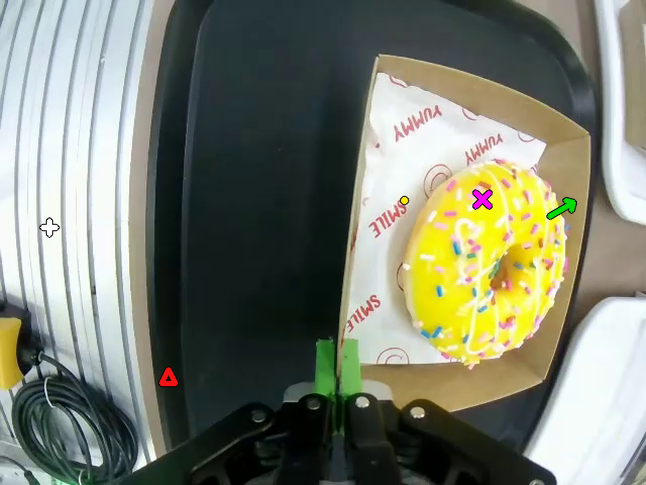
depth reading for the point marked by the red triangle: 174 millimeters.
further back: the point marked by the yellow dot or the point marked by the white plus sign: The point marked by the white plus sign.
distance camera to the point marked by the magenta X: 126 millimeters.
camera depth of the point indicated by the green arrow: 152 millimeters.
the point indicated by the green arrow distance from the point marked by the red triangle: 228 millimeters.
